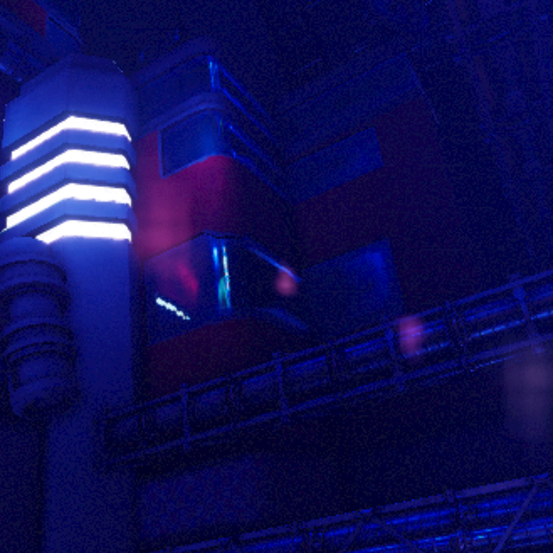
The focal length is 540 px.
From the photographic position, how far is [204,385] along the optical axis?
24181 mm

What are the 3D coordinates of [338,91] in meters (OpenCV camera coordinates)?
(4.71, -13.37, 39.65)

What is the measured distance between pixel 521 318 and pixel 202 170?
20.4m

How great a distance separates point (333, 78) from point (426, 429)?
85.5 feet

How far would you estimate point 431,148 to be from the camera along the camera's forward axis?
33438mm

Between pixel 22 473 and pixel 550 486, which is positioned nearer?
pixel 550 486

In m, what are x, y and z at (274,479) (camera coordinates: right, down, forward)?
(0.00, 9.04, 23.52)

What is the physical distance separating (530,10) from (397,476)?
71.4 ft

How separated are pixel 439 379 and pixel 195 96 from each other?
24.0m

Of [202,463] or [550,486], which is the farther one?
[202,463]

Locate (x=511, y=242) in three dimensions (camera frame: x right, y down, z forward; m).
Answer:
(19.00, -2.67, 41.53)

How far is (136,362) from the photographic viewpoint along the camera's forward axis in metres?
29.3

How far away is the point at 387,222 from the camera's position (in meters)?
33.4

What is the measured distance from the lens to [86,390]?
27.7m

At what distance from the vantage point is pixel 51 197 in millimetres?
34075

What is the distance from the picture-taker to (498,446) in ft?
82.1

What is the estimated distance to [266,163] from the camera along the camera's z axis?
123 ft

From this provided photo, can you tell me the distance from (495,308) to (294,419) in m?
9.49

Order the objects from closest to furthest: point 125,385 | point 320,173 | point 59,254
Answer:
point 125,385 → point 59,254 → point 320,173

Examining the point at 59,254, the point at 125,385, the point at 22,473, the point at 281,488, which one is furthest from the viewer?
the point at 59,254

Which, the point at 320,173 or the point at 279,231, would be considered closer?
the point at 279,231

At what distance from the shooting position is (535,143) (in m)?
25.3

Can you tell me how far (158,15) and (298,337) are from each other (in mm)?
53990
